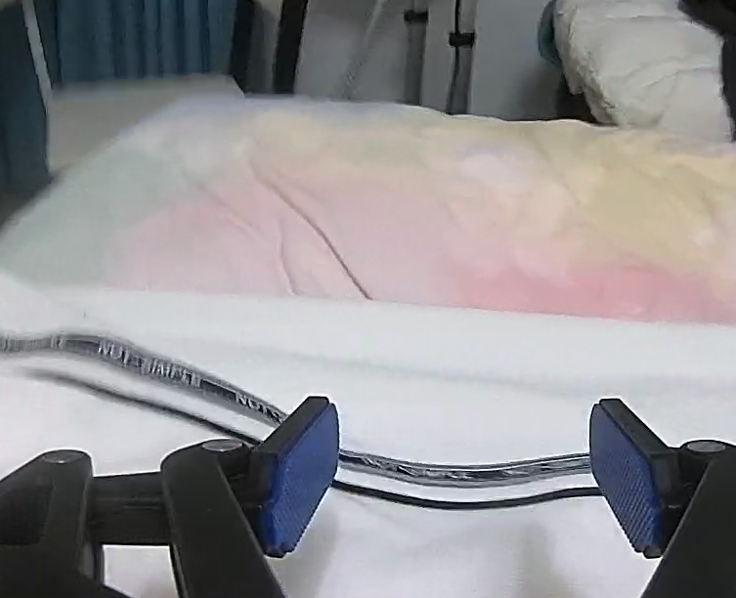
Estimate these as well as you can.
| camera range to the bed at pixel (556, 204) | 52.2 cm. |
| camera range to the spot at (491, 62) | 158.4 cm. |
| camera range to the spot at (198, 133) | 57.9 cm. |
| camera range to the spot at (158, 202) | 50.0 cm. |
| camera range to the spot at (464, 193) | 52.3 cm. |
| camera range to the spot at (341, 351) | 35.1 cm. |
